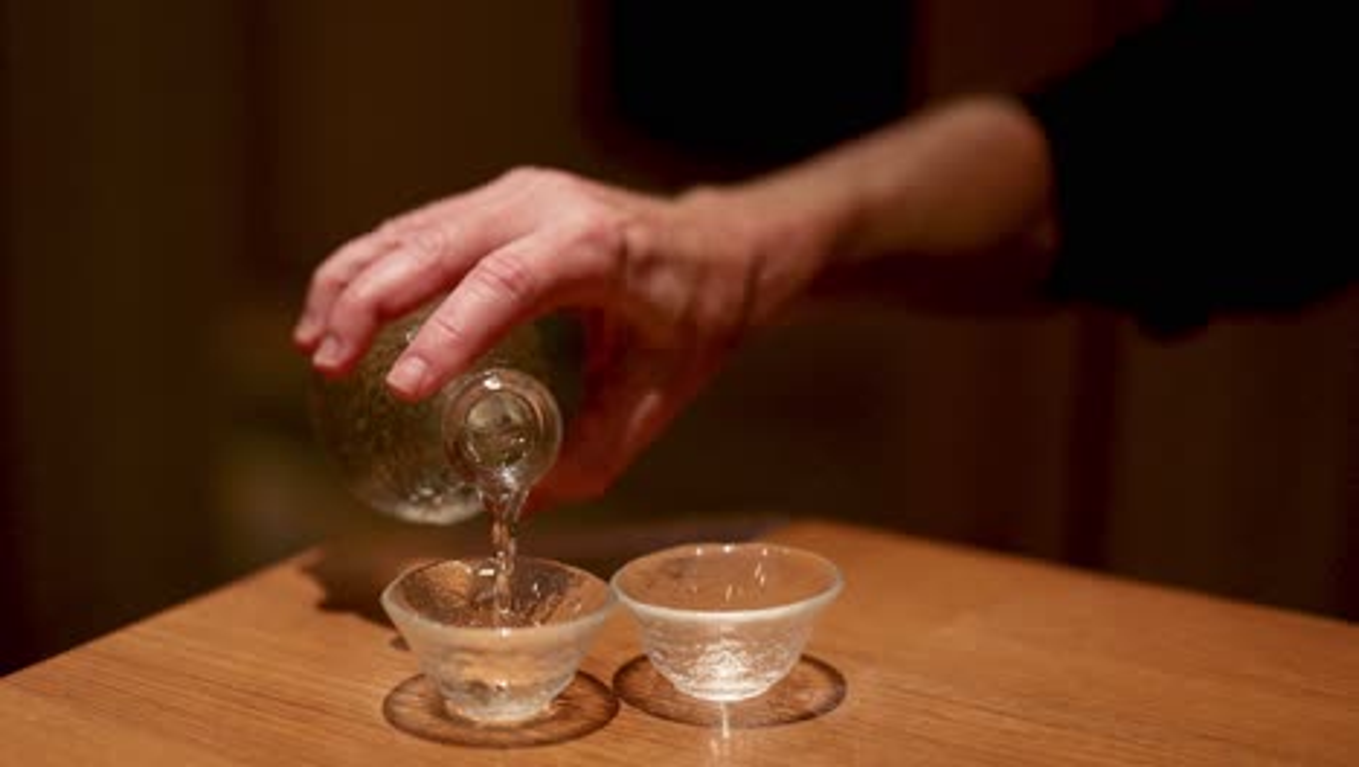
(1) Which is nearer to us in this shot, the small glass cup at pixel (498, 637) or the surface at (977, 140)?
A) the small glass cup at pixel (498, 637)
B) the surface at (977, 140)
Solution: A)
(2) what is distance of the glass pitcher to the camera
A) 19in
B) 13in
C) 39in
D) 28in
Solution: D)
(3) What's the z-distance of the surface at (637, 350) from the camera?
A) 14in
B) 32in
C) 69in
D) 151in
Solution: B)
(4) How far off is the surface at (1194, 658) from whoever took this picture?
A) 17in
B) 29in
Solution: B)
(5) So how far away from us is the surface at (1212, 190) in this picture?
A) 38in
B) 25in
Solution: A)
